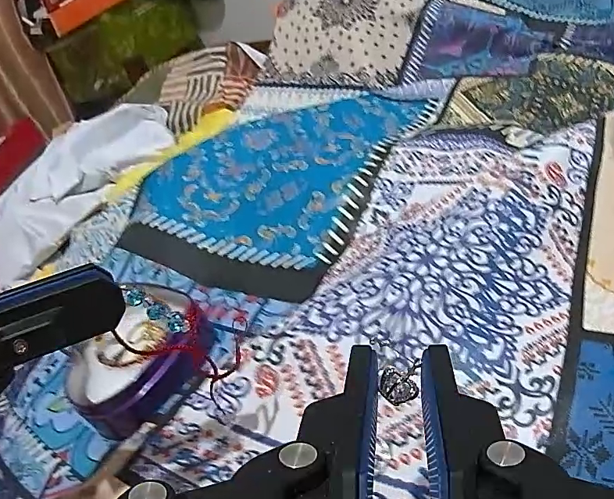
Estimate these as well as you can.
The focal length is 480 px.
Out of the spot at pixel x=513, y=479 and the spot at pixel x=212, y=153, the one further from the camera is the spot at pixel x=212, y=153.
The spot at pixel x=337, y=15 lies at roughly 64.1 cm from the camera.
Comparing how far the spot at pixel x=8, y=39 and the spot at pixel x=306, y=1 are from the camera, the farther is the spot at pixel x=8, y=39.
The spot at pixel x=164, y=42 sits 164.3 cm from the camera.
The spot at pixel x=272, y=2 lies at roughly 163.2 cm from the camera.
